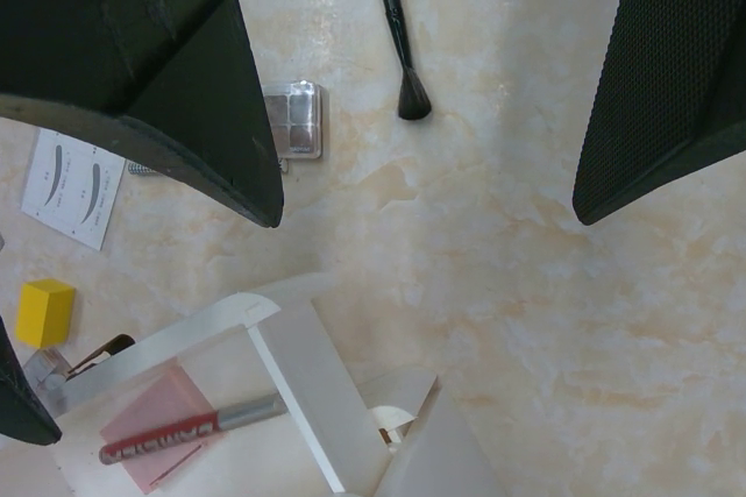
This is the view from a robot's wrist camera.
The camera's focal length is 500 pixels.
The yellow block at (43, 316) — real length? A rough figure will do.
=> around 6cm
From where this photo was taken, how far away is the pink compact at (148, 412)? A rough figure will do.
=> around 31cm
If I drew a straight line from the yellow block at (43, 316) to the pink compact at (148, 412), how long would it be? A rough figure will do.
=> around 17cm
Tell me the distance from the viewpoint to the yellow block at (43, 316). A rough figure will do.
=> around 40cm
